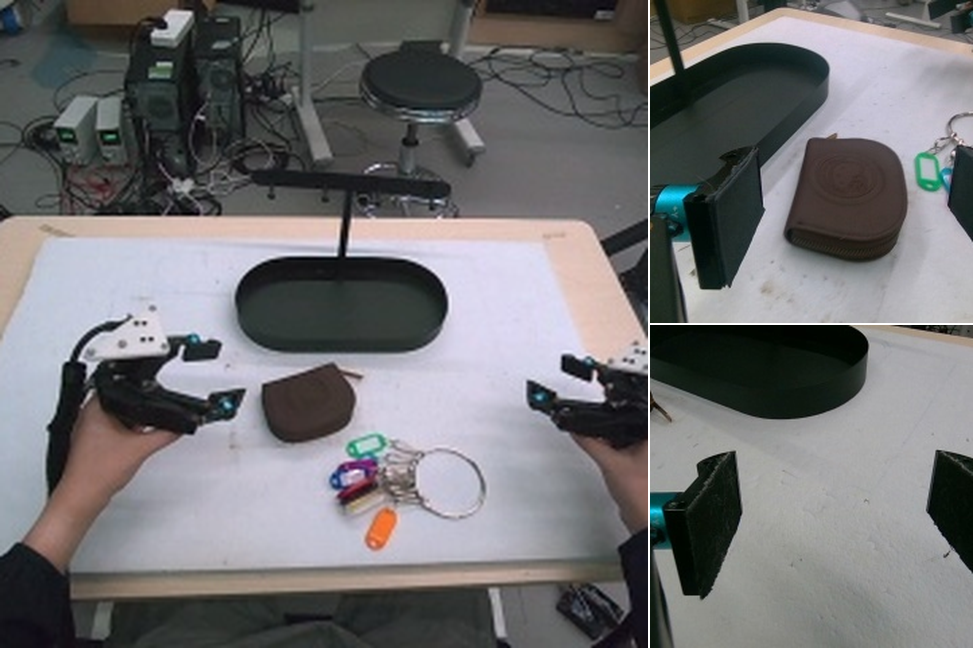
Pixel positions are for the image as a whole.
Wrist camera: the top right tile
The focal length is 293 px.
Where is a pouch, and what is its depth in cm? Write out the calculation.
Pixel: (848, 195)
Endpoints: (798, 184), (906, 212)
Apparent size = √((906 − 798)² + (212 − 184)²) = 112 px
Actual size ≈ 8.2 cm
Depth = focal length × actual size / apparent size = 293 × 8.2 / 112 = 21.5 cm
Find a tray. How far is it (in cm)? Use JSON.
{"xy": [699, 114], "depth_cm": 32.9}
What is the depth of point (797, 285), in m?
0.194
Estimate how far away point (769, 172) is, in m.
0.268
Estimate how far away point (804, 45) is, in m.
0.486
